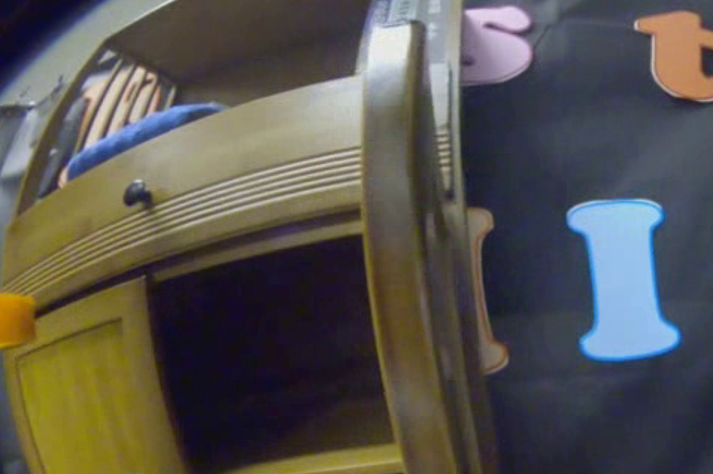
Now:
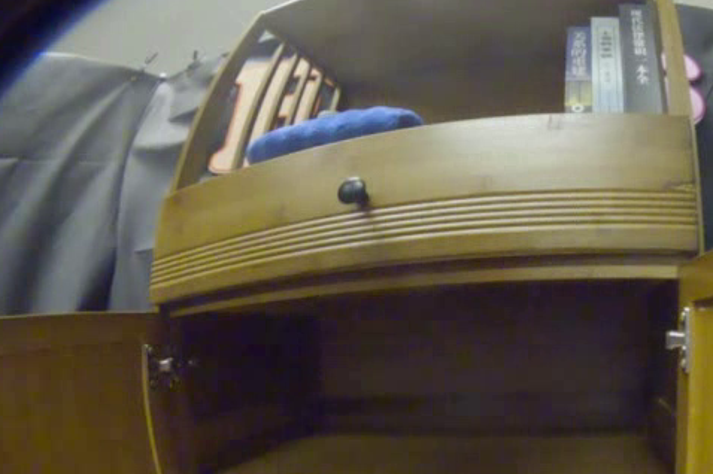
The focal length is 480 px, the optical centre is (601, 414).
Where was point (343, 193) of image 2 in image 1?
[129, 195]
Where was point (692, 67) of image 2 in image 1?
[521, 18]
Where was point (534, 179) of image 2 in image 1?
[292, 149]
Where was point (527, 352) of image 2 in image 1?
[350, 318]
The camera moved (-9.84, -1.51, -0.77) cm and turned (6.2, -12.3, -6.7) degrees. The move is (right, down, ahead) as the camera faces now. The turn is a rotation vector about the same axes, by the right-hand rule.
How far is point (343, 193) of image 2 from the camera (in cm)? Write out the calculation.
Same point in image 1: (129, 195)
Lens distortion: too large to triangulate
Depth by eye ≈ 30.3 cm
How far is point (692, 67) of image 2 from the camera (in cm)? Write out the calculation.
Same point in image 1: (521, 18)
Lens distortion: too large to triangulate
Depth by eye ≈ 73.3 cm
